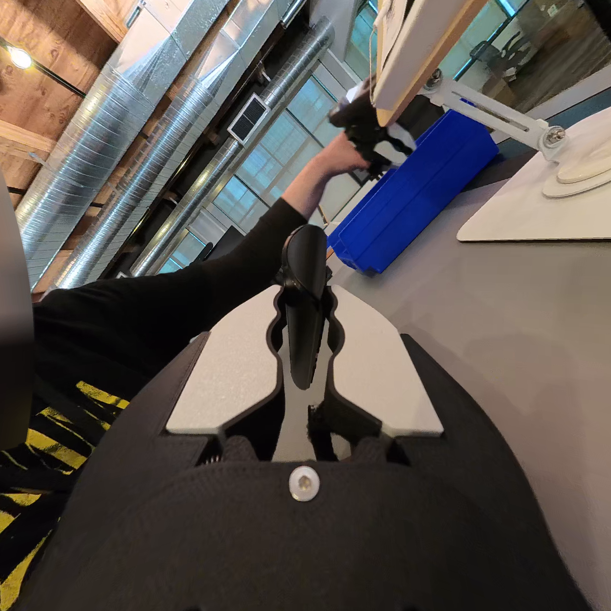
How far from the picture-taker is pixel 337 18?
3.642 metres

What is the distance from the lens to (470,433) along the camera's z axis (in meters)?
0.063

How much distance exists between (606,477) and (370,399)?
97mm

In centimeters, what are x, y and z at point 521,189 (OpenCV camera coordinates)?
(22.6, -12.2, 26.8)

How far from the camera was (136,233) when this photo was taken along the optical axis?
4.505 meters

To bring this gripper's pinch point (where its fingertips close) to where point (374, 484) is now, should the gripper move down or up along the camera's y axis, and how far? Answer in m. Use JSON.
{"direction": "down", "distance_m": 0.043}

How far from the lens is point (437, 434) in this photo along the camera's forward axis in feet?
0.205

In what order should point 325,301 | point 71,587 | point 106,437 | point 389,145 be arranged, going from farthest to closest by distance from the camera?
point 389,145 → point 325,301 → point 106,437 → point 71,587

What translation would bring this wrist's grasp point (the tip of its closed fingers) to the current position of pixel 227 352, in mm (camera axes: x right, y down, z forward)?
(-26, 24, -60)

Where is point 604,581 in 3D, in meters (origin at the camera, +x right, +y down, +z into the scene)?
(0.090, 0.083, 0.077)

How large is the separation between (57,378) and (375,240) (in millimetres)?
478

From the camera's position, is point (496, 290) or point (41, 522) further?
point (41, 522)

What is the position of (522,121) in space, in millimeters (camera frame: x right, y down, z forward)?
(215, -182, 254)

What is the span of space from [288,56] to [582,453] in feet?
18.270

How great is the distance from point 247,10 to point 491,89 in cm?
338.0

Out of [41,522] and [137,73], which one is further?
[137,73]

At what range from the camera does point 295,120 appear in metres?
4.828

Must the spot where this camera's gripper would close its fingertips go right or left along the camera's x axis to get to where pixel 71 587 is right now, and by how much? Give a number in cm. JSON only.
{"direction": "left", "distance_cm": 3.4}

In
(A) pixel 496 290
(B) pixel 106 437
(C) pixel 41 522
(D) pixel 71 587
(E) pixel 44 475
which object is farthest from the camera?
(E) pixel 44 475

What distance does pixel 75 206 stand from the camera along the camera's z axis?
2592 millimetres

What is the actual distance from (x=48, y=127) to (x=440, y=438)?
12.955 ft

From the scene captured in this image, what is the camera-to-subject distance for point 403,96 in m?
0.245

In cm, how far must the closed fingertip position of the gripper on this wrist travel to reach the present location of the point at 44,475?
33.8

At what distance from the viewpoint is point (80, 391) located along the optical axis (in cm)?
32.0

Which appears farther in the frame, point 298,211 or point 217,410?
point 298,211

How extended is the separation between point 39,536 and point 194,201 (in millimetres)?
4977

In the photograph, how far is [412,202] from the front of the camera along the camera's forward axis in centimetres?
41.8
